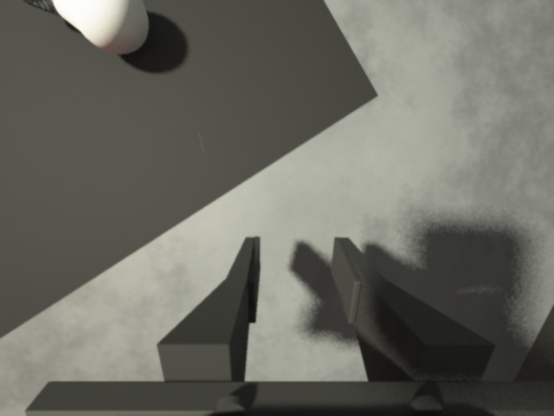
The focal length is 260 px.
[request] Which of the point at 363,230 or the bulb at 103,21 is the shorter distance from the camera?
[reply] The nearer to the camera, of the point at 363,230 and the bulb at 103,21, is the bulb at 103,21.
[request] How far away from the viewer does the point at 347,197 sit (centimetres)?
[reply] The picture puts the point at 347,197 at a depth of 14.7 cm.
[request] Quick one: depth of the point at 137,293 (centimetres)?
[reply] Measured from the camera, the point at 137,293 is 13.8 cm away.
